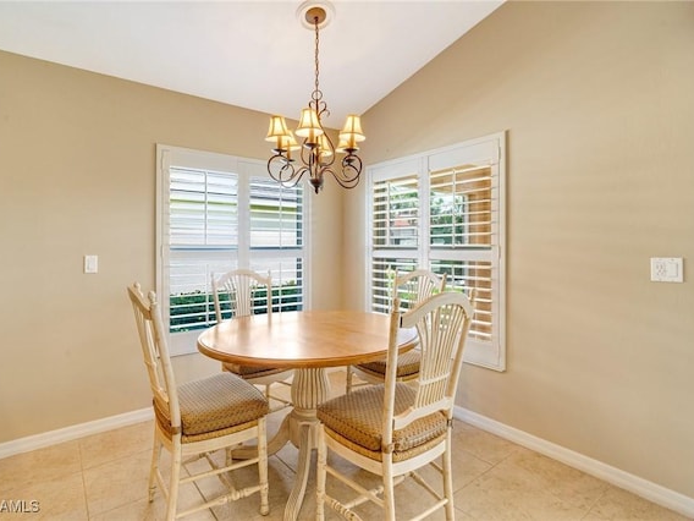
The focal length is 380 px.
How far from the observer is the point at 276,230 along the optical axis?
3486 millimetres

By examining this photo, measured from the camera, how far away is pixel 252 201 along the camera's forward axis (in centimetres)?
333

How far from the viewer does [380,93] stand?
11.2ft

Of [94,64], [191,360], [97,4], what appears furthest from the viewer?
[191,360]

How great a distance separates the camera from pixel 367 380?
8.04 ft

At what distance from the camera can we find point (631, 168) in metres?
2.03

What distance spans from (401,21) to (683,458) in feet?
9.68

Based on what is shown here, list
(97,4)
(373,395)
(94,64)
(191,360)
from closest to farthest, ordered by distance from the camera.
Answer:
(373,395) < (97,4) < (94,64) < (191,360)

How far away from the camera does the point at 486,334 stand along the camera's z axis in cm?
268

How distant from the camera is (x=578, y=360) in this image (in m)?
2.24

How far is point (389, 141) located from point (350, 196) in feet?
2.29

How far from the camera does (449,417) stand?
1.68 metres

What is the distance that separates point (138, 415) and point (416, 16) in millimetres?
3405

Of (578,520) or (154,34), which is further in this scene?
(154,34)

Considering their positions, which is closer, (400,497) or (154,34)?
(400,497)

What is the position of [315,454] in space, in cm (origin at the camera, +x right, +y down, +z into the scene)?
(-18, 114, 227)

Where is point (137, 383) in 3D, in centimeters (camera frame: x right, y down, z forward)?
(-154, 90, 282)

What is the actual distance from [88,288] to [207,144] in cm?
137

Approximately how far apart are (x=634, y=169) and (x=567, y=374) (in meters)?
1.20

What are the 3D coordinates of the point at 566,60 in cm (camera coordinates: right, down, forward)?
(129, -118, 227)

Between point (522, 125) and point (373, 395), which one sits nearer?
point (373, 395)

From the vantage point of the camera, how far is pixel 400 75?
319 centimetres

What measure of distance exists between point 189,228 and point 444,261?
1.99 metres
